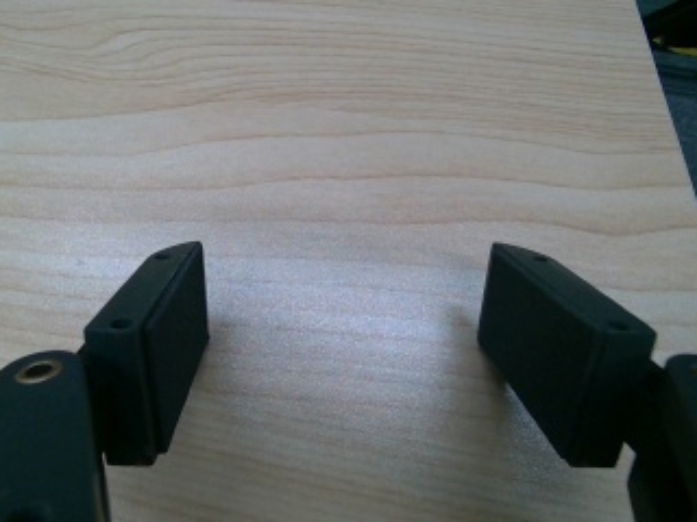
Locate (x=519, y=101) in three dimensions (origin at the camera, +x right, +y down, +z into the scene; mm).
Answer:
(52, -49, 150)

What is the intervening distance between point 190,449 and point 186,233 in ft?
0.17

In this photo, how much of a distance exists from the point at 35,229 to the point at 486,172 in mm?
121

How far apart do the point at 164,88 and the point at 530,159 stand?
111mm

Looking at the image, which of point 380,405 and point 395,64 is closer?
point 380,405

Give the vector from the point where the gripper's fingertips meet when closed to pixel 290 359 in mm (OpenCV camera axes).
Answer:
(-12, 16, -7)

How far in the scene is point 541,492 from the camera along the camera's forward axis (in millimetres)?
98

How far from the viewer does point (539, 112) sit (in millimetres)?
149

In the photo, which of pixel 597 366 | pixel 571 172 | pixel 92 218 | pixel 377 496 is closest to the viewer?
pixel 597 366

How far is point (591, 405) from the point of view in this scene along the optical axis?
0.229 ft

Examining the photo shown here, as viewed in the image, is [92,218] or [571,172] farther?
[571,172]

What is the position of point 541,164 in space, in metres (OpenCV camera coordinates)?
(0.054, -0.027, 0.139)

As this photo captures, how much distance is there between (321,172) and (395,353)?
54 millimetres

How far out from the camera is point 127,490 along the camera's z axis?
90 millimetres

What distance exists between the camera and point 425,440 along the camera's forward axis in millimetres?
100

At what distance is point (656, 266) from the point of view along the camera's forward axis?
0.412 feet

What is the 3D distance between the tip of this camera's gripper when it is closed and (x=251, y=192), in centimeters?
3.8

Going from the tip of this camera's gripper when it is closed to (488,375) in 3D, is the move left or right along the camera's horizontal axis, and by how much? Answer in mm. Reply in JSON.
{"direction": "right", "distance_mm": 32}

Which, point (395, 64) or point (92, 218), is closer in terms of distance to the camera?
point (92, 218)

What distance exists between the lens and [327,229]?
12.2cm

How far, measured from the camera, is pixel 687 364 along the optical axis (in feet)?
0.22

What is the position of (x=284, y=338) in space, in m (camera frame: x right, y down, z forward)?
(-0.015, 0.018, 0.108)

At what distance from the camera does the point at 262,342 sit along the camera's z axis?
0.11 meters

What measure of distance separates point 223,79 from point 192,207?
0.160 ft

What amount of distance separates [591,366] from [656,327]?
2.47 inches

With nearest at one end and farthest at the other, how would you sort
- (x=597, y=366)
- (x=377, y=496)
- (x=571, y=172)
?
(x=597, y=366)
(x=377, y=496)
(x=571, y=172)

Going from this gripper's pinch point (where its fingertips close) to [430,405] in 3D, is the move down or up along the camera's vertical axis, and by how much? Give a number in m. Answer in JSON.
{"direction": "down", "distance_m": 0.025}
